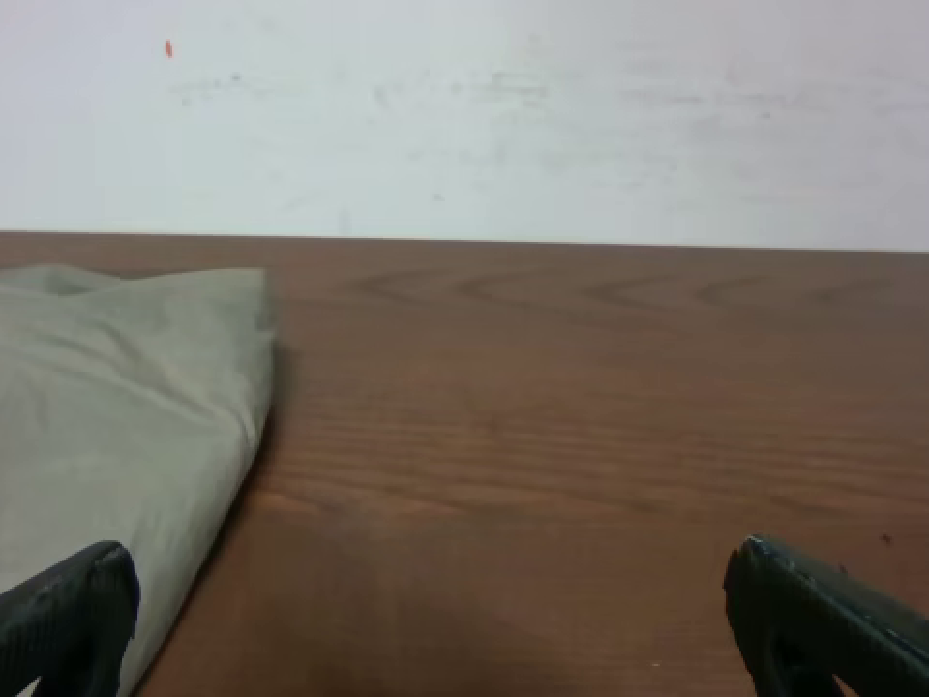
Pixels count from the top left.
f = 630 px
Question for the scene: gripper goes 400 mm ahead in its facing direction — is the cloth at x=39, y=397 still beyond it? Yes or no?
No.
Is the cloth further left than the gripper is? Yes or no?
Yes.
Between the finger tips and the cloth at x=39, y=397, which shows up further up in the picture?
The cloth at x=39, y=397.
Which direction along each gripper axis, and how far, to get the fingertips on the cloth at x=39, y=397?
Left: 186 mm / down: 78 mm / forward: 183 mm.
